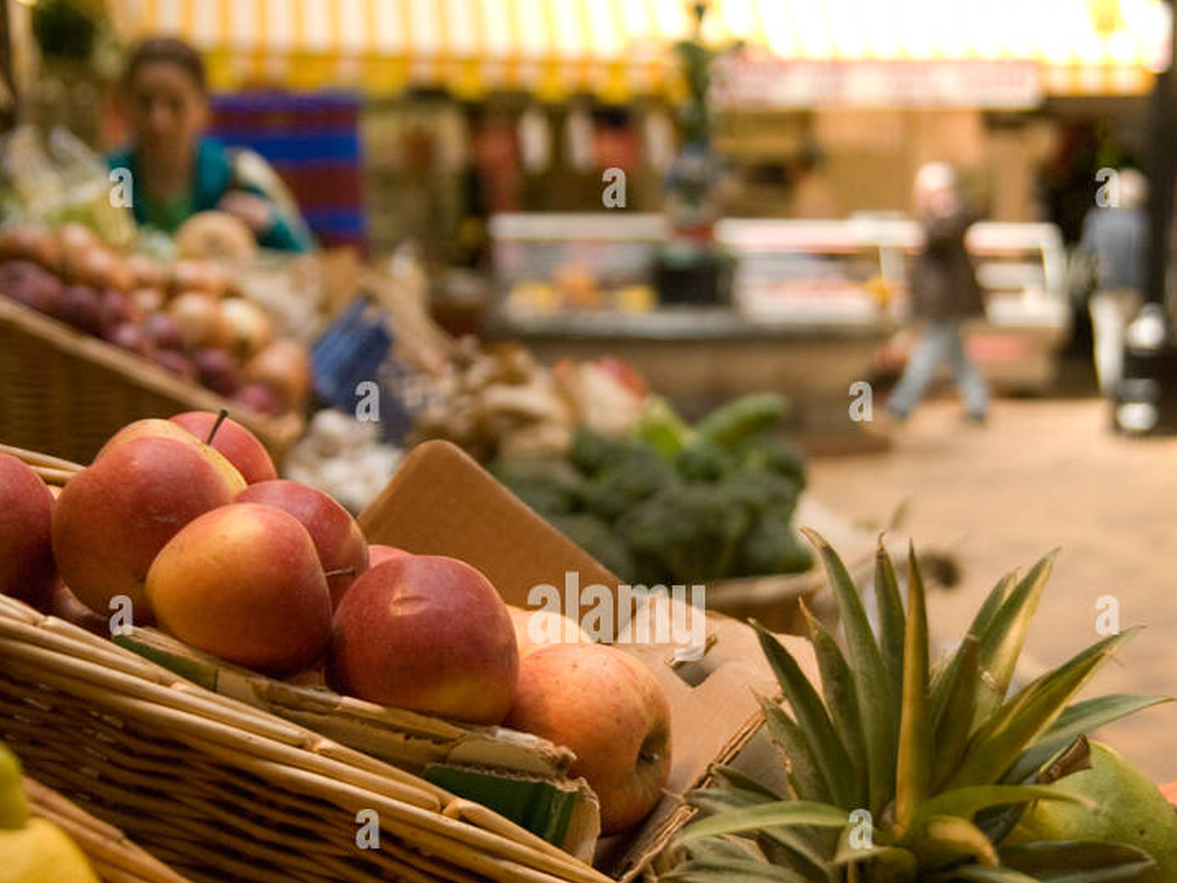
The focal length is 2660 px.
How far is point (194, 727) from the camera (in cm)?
86.2
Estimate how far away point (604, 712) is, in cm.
96.5
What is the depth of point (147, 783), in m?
0.89
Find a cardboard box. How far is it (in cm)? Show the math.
Position in the image: (546, 564)
Opposite edges: (410, 459), (710, 765)
Apparent span = √((710 − 410)² + (765 − 459)²) = 429 px
True span ≈ 18.7 cm
Distance = focal length × true span ÷ apparent span = 2660 × 18.7 ÷ 429 = 115.9 cm
